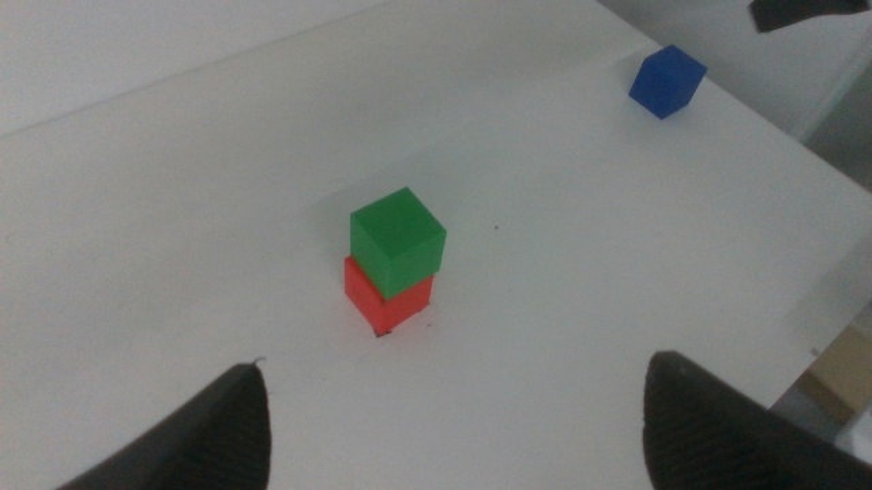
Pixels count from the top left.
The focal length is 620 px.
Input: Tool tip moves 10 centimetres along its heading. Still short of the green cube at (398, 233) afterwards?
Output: Yes.
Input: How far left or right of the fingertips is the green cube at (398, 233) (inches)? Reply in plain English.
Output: The TCP must translate sideways to align with the green cube at (398, 233), by 1 inch left.
